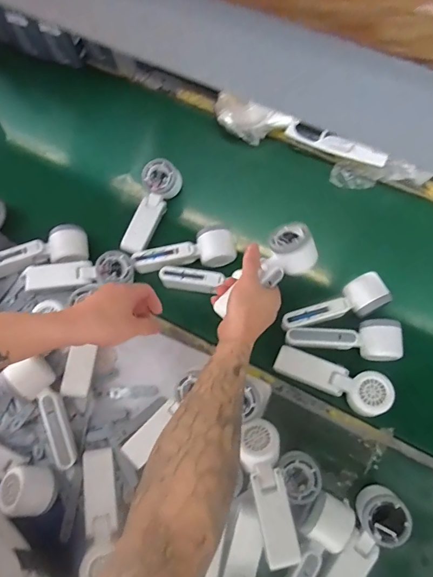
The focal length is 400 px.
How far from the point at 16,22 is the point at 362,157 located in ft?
2.183

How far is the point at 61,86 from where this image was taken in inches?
33.24

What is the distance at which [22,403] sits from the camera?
0.562m

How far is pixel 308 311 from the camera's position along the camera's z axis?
60.2 cm

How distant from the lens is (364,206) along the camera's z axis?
850mm

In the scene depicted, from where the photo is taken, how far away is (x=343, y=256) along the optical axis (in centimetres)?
92.5

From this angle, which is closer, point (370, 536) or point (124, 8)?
point (124, 8)

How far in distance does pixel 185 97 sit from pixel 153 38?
710 mm

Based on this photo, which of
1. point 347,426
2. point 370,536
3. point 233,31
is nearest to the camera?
point 233,31

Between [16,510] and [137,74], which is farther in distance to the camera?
[137,74]

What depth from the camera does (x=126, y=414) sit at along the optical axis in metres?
0.584

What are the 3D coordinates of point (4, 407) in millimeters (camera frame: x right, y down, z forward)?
(-305, 171, 573)

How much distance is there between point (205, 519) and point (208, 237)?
1.349ft

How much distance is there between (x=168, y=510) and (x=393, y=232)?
75.6 centimetres

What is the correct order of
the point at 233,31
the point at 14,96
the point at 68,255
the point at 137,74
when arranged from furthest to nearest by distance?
the point at 14,96
the point at 137,74
the point at 68,255
the point at 233,31

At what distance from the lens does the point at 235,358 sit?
1.472 ft

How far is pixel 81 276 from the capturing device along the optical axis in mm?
625

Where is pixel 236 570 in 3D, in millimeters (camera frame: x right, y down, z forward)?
(25, 346, 488)

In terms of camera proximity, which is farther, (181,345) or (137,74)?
(137,74)

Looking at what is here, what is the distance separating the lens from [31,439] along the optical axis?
1.859 feet

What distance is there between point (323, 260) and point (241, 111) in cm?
40.1

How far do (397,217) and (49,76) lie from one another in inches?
31.05

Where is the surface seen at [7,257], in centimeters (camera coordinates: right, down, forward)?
(-32.6, -4.8, 62.0)
